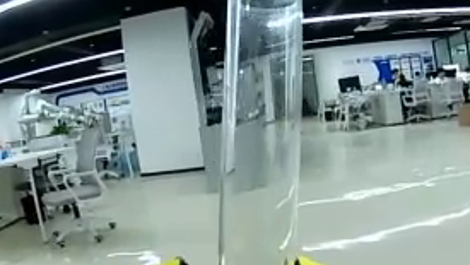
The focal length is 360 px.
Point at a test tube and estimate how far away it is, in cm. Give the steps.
Position in the image: (262, 96)
Edges: (220, 213), (295, 216)
Size in pixels = √((295 - 220)² + (216 - 213)²) = 75 px
Real size ≈ 1.9 cm
Distance from the camera = focal length · real size / size in pixels = 360 · 1.9 / 75 = 9.1 cm
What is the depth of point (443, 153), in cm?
383.6
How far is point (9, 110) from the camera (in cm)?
525.3
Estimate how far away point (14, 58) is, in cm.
496.1
